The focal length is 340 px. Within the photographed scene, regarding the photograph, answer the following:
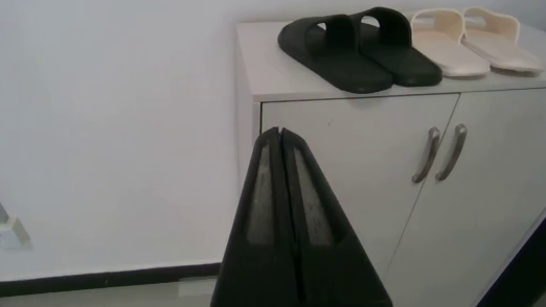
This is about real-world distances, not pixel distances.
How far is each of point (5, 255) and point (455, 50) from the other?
1154mm

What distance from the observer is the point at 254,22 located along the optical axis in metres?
0.658

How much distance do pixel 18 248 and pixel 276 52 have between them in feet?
2.904

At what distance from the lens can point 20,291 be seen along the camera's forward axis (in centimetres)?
96.2

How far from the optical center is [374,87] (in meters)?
0.415

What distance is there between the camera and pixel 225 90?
2.368 feet

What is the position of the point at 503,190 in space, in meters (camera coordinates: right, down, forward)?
(0.394, 0.064, 0.607)

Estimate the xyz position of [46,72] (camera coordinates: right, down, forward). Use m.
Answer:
(-0.444, -0.159, 0.632)

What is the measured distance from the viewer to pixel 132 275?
1.003 metres

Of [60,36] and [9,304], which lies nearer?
[60,36]

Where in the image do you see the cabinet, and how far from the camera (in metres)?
(378, 183), 0.541 metres

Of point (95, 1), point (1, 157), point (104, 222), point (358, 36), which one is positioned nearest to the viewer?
point (358, 36)

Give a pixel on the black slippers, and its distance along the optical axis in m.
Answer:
(358, 48), 0.494 m

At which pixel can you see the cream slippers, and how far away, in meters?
(477, 40), 0.546 meters

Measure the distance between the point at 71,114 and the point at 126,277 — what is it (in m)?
0.559

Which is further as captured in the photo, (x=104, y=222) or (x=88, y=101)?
(x=104, y=222)

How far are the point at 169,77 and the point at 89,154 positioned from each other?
26.7cm

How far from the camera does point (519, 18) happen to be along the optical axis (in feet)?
2.558

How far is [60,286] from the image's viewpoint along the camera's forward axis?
980 mm

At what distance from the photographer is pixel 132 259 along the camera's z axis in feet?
3.221
